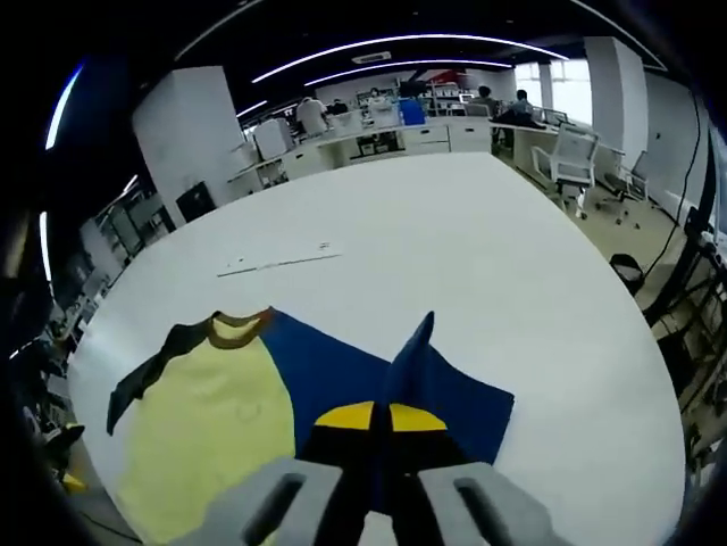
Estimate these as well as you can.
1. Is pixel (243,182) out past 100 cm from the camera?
yes
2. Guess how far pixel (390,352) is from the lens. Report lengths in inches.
9.5 in
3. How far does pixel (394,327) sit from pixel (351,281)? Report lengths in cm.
10.4 cm
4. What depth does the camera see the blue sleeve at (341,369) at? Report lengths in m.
0.231 m
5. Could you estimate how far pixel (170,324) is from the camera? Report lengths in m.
0.360 m
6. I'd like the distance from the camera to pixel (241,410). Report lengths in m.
0.210 m
